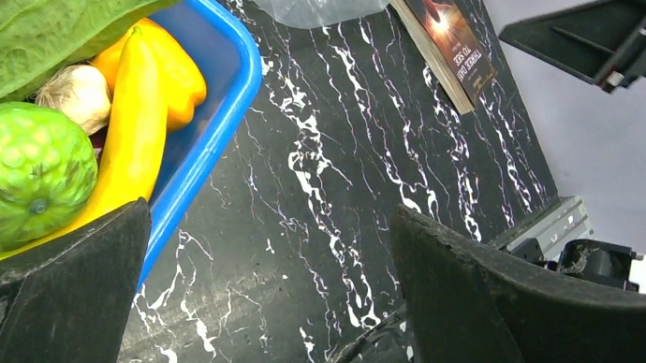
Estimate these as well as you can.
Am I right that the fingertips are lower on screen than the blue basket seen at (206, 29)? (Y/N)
Y
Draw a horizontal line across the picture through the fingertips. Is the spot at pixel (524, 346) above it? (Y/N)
N
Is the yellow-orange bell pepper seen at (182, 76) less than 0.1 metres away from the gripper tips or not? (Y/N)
N
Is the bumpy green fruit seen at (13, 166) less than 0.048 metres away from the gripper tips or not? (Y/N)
N
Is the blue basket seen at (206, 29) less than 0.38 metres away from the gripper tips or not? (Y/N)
Y
